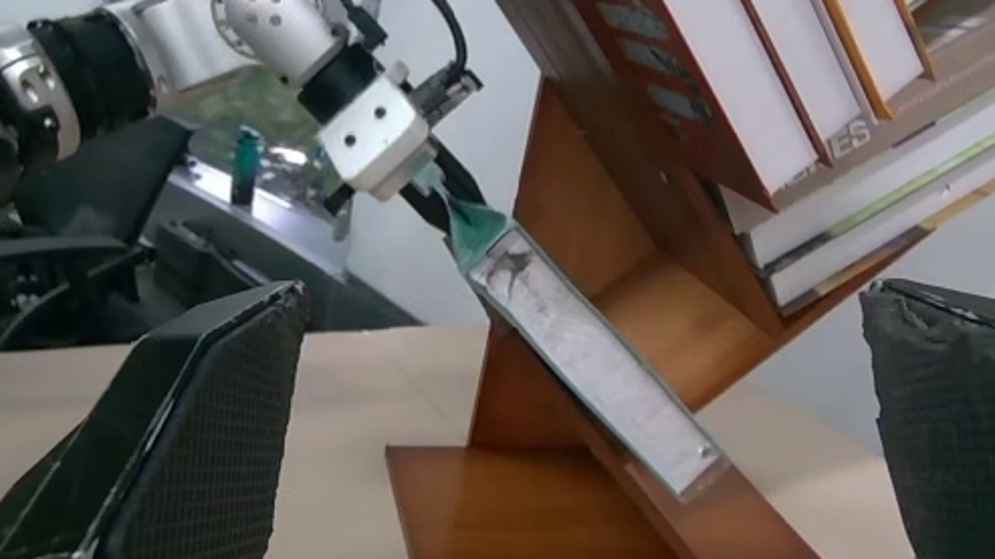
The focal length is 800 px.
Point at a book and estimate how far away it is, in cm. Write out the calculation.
Pixel: (584, 362)
Edges: (448, 203), (704, 485)
Span in pixels = sqrt((704 - 448)^2 + (485 - 203)^2) = 381 px
Real span ≈ 19.0 cm
Depth = focal length * real span / span in pixels = 800 * 19.0 / 381 = 39.9 cm
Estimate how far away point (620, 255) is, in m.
0.584
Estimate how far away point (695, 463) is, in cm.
37.9
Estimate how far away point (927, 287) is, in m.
0.094
